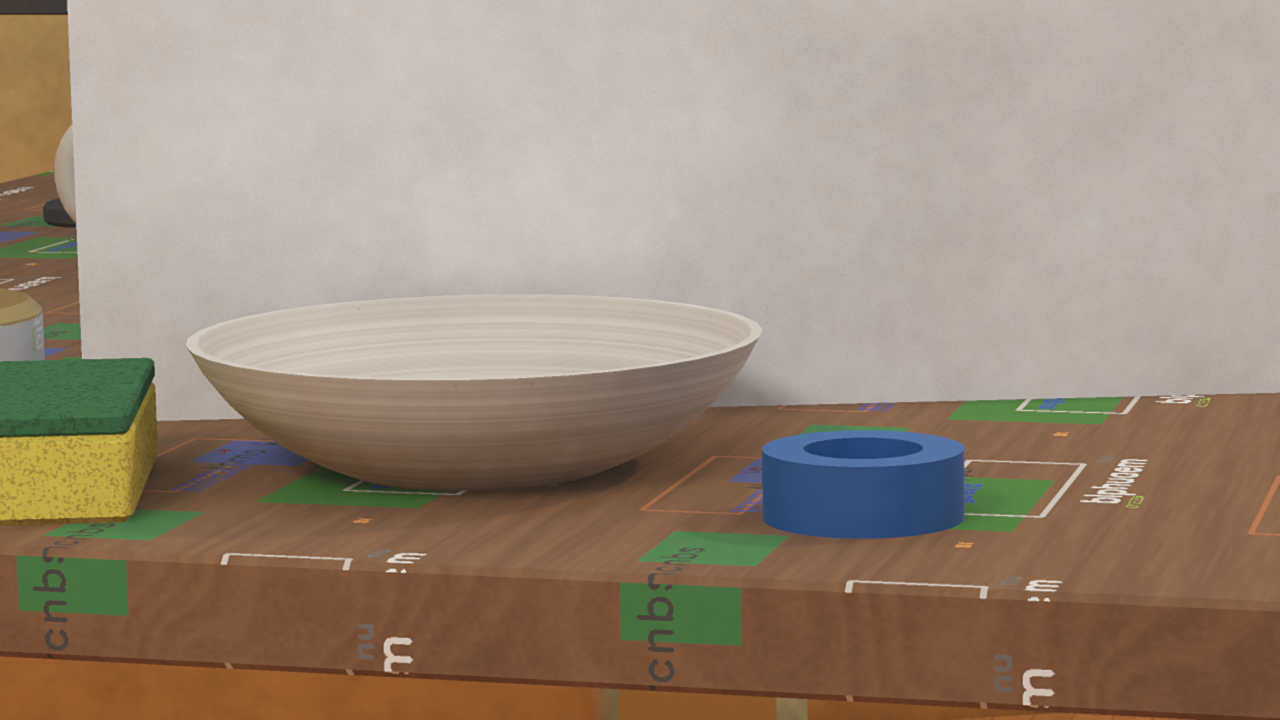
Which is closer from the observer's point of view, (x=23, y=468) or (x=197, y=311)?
(x=23, y=468)

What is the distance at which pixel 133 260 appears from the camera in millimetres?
1102

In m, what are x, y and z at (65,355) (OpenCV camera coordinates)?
(-0.204, -0.002, 1.247)

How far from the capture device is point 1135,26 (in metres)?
1.108

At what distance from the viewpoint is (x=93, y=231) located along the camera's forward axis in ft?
3.607

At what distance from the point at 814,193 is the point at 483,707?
2.743m

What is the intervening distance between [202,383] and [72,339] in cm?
19.0

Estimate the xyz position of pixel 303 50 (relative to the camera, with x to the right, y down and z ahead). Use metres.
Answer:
(-0.105, -0.096, 1.094)

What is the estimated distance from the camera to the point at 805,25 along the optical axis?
1.102 m

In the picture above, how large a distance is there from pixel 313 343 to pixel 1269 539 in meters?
0.315

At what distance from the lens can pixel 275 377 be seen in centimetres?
95.6

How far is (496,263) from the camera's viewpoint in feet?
3.635

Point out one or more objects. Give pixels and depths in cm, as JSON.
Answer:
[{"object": "bowl", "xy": [475, 412], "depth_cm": 94.4}]

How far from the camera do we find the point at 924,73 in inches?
43.55

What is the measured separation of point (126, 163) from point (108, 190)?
0.010 metres

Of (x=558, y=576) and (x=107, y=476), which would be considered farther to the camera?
(x=107, y=476)

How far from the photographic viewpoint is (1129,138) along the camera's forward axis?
111.3 cm

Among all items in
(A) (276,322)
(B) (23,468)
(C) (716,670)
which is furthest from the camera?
(A) (276,322)
